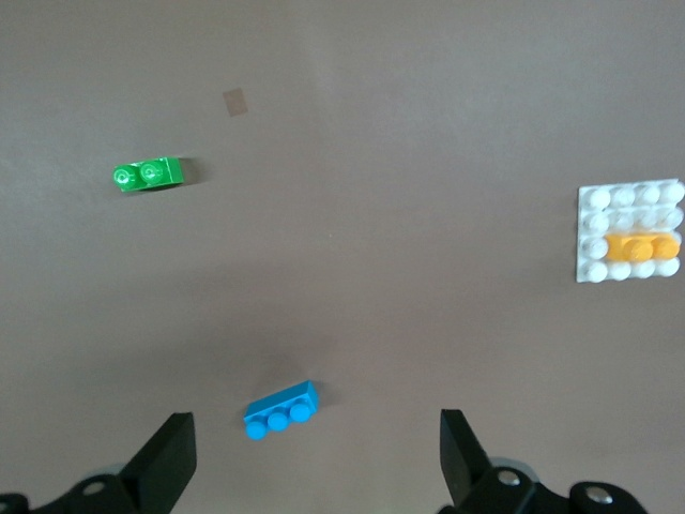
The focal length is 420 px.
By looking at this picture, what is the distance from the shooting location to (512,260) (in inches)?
21.85

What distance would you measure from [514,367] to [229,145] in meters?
0.49

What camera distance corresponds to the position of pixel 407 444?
60.9 cm

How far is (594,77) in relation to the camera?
0.51 m

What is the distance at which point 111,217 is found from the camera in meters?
0.53

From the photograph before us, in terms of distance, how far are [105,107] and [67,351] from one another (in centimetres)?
33.3

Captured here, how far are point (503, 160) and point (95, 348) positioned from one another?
1.978ft

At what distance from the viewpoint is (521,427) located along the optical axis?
0.61 meters

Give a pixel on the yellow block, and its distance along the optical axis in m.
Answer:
(642, 246), 0.494 m

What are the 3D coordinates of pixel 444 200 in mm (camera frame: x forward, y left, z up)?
(537, -128, 79)

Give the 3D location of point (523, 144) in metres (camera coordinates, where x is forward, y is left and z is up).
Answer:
(0.524, -0.226, 0.149)

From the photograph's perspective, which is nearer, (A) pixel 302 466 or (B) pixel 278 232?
(B) pixel 278 232

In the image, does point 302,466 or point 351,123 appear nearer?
point 351,123

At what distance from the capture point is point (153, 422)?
0.59 m

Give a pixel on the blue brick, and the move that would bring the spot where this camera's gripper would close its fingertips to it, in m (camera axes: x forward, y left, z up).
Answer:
(280, 409), offset (0.385, 0.076, -0.134)

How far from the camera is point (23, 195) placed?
20.63 inches

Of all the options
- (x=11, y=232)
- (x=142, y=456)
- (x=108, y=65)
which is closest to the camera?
(x=142, y=456)

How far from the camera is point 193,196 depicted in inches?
20.86

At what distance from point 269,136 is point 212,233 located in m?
0.14
